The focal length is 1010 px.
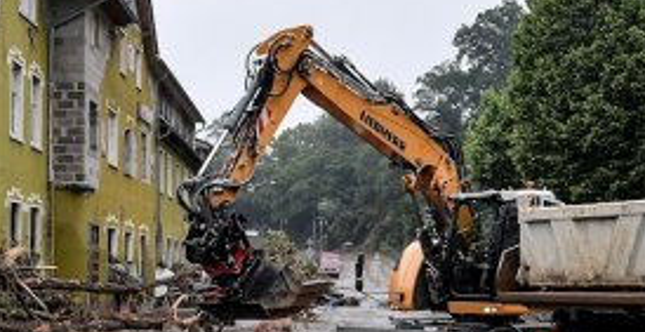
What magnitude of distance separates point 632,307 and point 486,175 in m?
26.5

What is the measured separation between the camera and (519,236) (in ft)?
45.0

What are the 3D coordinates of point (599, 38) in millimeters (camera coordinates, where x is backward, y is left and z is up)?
(-30405, -8089, 3691)

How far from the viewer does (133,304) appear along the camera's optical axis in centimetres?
2342

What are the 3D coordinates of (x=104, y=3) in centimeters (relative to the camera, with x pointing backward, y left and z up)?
(-2499, 537, 398)

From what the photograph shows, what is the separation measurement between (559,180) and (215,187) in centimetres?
1775

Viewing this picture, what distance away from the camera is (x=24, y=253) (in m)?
16.4

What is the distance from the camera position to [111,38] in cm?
2676

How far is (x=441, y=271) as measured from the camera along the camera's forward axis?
1518 centimetres

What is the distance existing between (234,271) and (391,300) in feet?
9.70

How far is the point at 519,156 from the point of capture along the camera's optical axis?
103ft

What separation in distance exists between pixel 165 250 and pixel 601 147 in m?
17.2

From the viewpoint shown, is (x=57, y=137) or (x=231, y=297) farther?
(x=57, y=137)

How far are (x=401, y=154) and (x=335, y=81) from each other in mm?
1619

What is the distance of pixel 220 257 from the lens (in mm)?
14919

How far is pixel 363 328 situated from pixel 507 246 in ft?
7.65

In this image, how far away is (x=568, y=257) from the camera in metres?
12.1

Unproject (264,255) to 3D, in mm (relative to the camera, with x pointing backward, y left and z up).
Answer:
(-15690, 904, -1400)

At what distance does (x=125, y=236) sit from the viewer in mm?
28706

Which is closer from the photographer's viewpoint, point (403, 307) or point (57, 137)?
point (403, 307)
